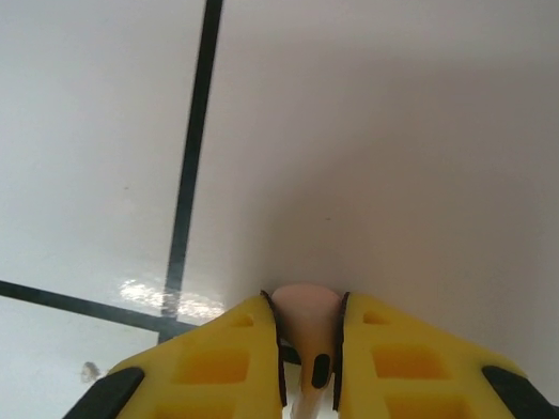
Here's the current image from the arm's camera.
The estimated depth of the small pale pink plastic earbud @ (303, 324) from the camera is 91 mm.
